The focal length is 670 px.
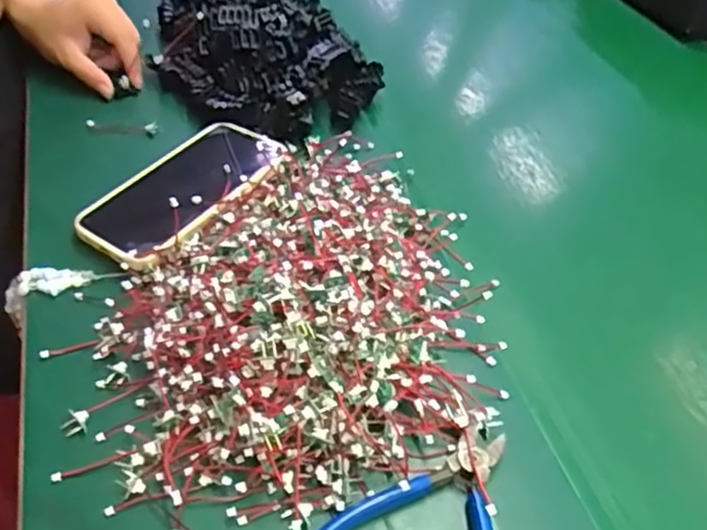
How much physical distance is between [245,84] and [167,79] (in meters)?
0.09

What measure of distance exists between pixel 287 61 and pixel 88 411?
368 mm

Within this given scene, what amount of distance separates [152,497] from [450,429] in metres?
0.17

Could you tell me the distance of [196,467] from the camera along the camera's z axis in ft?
1.15

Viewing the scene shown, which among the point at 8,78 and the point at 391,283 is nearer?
the point at 391,283

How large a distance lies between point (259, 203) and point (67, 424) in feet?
0.68

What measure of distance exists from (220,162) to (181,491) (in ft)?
0.92

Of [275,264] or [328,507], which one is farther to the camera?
[275,264]

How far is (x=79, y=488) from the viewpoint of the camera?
34.2 cm

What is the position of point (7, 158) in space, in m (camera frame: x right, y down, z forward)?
(-0.322, -0.100, 0.594)

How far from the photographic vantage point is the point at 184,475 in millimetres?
347

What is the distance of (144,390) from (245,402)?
0.244ft

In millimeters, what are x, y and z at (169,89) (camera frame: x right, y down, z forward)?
(-175, -164, 631)

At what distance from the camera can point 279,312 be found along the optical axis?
38.3 centimetres

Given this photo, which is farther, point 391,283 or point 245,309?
point 391,283

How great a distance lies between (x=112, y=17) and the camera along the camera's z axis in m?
0.62

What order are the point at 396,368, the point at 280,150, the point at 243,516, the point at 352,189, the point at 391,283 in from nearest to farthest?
the point at 243,516 < the point at 396,368 < the point at 391,283 < the point at 352,189 < the point at 280,150

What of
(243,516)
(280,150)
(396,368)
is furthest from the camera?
(280,150)

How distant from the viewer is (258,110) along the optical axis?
571 mm

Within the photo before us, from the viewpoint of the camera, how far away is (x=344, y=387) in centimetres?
36.5

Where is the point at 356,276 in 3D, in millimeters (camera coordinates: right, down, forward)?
(0, 8, 413)

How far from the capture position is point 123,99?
2.040 ft

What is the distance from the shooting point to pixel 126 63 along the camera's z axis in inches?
25.00
